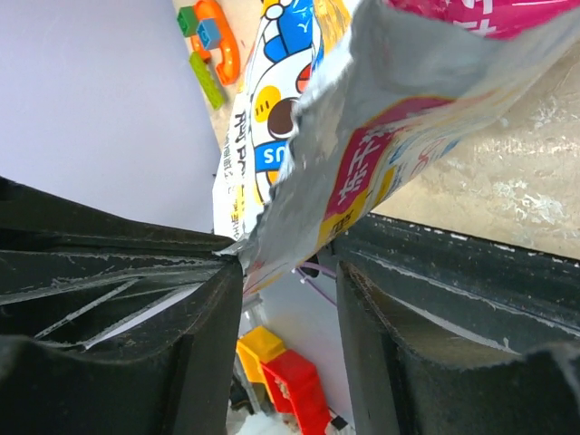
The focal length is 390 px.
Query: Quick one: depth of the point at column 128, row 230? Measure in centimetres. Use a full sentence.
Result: The point at column 128, row 230 is at a depth of 13.5 cm.
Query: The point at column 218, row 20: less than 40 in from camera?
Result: yes
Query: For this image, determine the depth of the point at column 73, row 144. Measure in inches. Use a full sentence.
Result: The distance from the camera to the point at column 73, row 144 is 27.7 in.
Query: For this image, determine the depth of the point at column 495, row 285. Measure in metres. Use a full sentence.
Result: Seen from the camera, the point at column 495, row 285 lies at a depth of 0.365 m.
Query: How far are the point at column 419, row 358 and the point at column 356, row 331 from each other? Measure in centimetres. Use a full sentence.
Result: The vector from the point at column 419, row 358 to the point at column 356, row 331 has a length of 4.0 cm.
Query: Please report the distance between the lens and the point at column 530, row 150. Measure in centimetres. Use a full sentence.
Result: Measured from the camera, the point at column 530, row 150 is 29.4 cm away.
